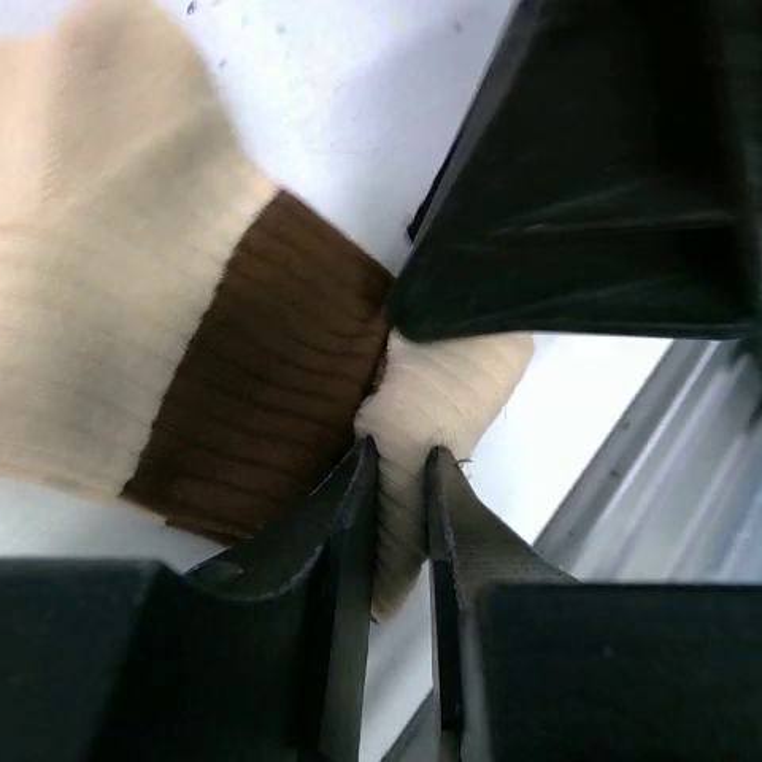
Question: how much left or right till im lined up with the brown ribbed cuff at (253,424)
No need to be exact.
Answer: 3 centimetres to the left

